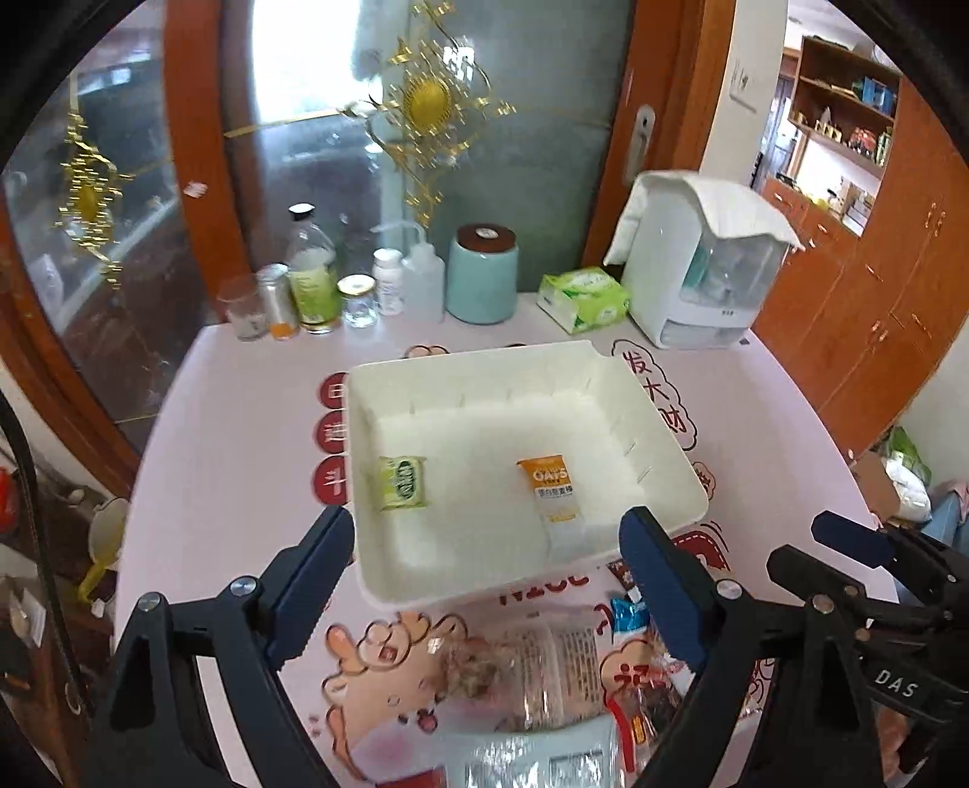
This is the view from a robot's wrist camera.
**If the white dispenser were pushed directly toward the centre of the photo, which way would it move in the image, right or left?**
left

**If you crop this photo a little at a time from the bottom edge, which of the green tissue pack or the small green snack packet at (403,482) gets cut off first?**
the small green snack packet

**Comparing closeness to the camera, which of these claims is a mistake: the green tissue pack is nearer or the small green snack packet at (403,482) is nearer?**
the green tissue pack is nearer

**Does the white dispenser lie within pixel columns 0 to width / 2?**
no

**If the picture were reflected across its vertical centre line, is the orange-and-white oat bar then to the left or right of the small green snack packet at (403,482)?**
left

